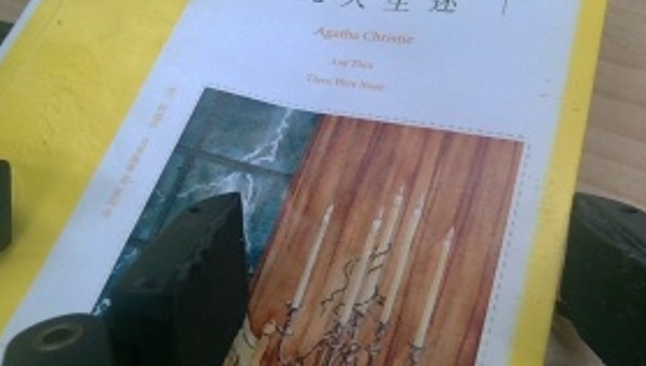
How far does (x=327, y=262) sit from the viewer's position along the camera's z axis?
0.300ft

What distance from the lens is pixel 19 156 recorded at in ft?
0.379

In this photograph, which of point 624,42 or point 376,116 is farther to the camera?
point 624,42

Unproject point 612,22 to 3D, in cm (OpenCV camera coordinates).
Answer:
(8.3, -4.6, 13.9)

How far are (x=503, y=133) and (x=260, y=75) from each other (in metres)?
0.055

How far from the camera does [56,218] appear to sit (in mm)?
106

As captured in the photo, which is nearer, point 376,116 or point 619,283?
point 619,283

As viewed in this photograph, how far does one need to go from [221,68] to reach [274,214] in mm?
41

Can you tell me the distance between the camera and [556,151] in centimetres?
8.8

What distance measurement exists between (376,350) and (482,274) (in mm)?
22

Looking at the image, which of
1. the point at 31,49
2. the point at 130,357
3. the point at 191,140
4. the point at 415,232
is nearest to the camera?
the point at 130,357

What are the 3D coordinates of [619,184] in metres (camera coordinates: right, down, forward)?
(0.072, 0.000, 0.117)

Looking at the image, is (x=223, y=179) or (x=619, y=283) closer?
(x=619, y=283)

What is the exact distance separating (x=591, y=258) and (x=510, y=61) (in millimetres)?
42

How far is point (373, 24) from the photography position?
11.6cm

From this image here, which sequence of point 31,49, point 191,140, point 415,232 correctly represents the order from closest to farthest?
point 415,232, point 191,140, point 31,49

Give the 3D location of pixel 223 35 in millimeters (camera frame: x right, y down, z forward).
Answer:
(-24, -35, 125)

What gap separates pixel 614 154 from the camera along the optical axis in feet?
0.396

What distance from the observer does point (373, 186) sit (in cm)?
9.5

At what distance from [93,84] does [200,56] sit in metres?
0.026

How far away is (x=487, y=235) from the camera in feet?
0.282

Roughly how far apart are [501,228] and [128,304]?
2.36 inches

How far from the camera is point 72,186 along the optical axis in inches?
4.30
